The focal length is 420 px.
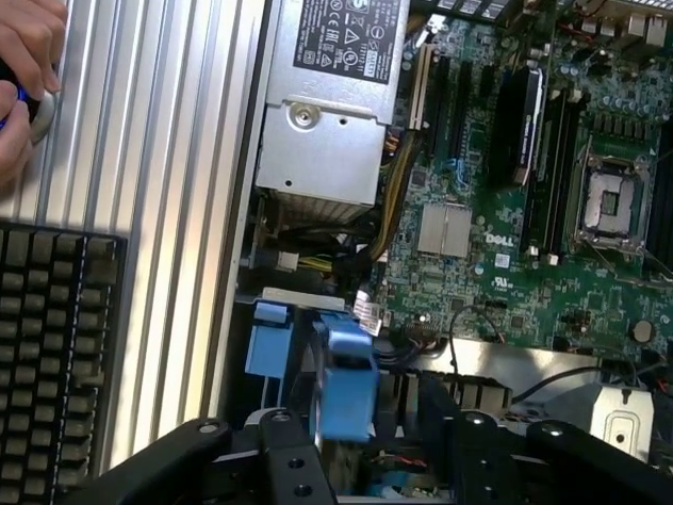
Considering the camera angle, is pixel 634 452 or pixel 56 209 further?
pixel 56 209

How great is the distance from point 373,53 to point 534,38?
7.34 inches

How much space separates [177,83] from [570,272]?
1.314 feet

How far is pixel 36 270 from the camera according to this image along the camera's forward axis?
332 mm

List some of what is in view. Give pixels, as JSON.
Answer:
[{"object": "disk", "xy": [344, 384]}]

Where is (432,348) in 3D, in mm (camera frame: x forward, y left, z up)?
(384, -89, -89)

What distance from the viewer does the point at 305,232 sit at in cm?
28.7

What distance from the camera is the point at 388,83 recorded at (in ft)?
0.725

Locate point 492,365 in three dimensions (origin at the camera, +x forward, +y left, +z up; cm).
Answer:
(38.9, -14.6, -10.6)

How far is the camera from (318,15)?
8.54 inches

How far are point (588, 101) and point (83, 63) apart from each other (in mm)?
451

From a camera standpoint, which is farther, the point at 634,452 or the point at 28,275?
the point at 28,275

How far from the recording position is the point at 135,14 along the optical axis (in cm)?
37.4

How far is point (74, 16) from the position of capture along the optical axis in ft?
1.215

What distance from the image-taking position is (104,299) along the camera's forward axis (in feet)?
1.122

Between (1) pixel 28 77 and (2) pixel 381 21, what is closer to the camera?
(2) pixel 381 21

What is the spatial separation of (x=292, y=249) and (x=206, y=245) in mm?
109

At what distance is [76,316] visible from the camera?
337 millimetres
